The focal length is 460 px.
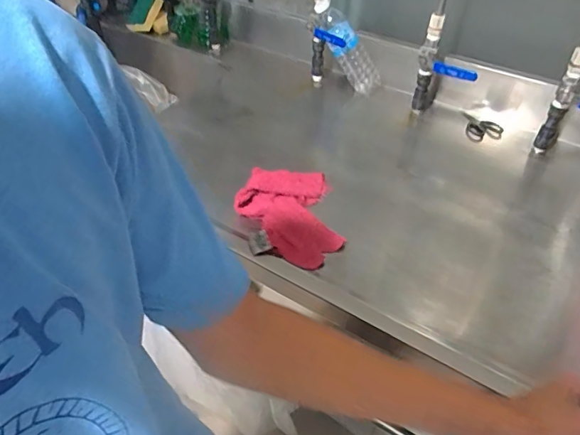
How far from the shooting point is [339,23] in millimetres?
913

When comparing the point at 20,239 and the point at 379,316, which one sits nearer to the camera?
the point at 20,239

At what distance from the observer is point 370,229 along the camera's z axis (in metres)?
0.741

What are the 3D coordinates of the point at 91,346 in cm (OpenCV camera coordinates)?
(-10.9, 7.1, 25.1)

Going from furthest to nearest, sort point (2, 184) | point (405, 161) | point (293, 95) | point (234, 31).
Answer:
point (234, 31), point (293, 95), point (405, 161), point (2, 184)

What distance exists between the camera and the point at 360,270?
0.676 metres

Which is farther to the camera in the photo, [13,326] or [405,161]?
[405,161]

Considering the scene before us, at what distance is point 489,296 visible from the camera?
2.108 ft

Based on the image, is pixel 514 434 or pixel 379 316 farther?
pixel 379 316

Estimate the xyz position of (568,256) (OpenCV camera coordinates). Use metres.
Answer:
(0.428, 0.061, 0.703)

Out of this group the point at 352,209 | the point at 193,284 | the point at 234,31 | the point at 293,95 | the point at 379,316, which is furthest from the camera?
the point at 234,31

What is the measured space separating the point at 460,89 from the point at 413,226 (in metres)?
0.366

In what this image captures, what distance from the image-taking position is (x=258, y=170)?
799 mm

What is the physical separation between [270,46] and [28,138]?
1.019 meters

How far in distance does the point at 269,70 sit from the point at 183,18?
0.881 feet

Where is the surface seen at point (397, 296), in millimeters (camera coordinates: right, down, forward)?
(150, 110, 638)

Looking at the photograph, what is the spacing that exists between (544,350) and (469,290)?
4.64 inches

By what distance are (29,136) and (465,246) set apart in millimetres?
642

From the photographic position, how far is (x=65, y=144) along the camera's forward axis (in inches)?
9.07

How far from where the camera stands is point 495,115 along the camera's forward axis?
93.2 centimetres

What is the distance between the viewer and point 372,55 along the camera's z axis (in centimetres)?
100.8

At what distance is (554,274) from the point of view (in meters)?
0.671

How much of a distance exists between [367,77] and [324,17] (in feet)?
0.509
